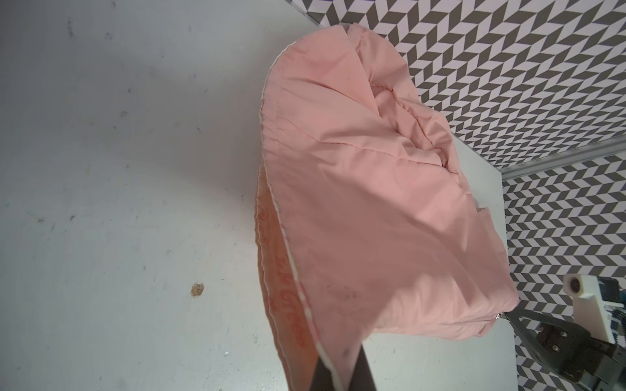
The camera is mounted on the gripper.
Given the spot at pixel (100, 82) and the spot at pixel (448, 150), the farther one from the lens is the spot at pixel (448, 150).
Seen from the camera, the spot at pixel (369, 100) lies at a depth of 0.317 m.
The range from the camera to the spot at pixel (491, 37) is 0.368 m.
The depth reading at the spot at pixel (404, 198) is 0.302 m.
